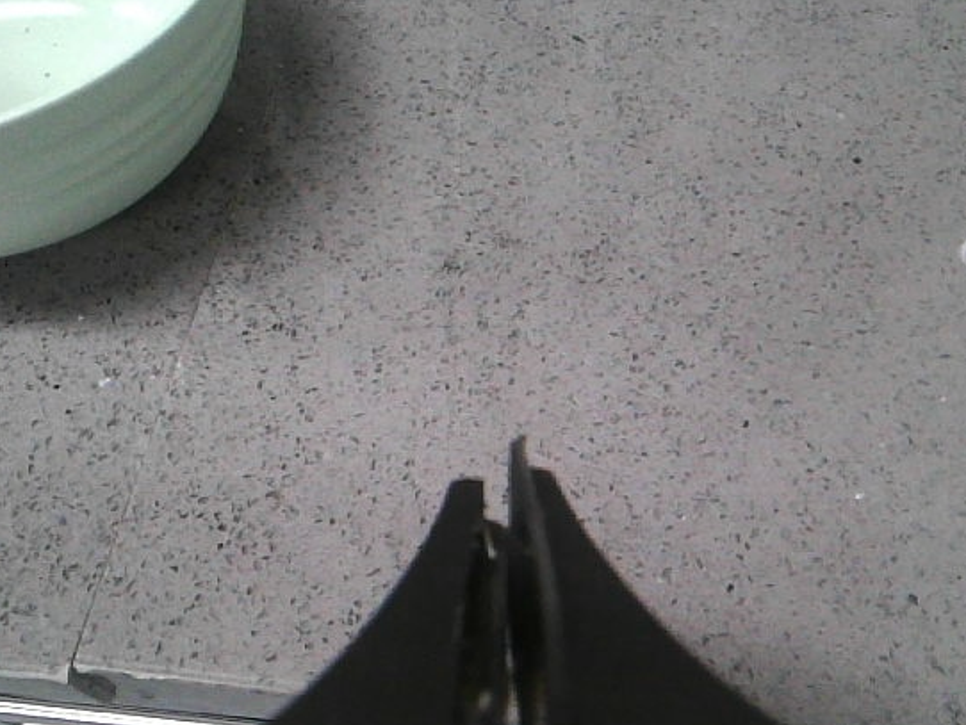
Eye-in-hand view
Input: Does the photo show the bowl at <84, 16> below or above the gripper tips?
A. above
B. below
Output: A
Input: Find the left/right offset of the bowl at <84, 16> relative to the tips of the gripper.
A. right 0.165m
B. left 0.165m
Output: B
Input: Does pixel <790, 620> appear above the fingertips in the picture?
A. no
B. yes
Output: A
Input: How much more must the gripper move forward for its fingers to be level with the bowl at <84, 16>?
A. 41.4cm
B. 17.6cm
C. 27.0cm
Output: C
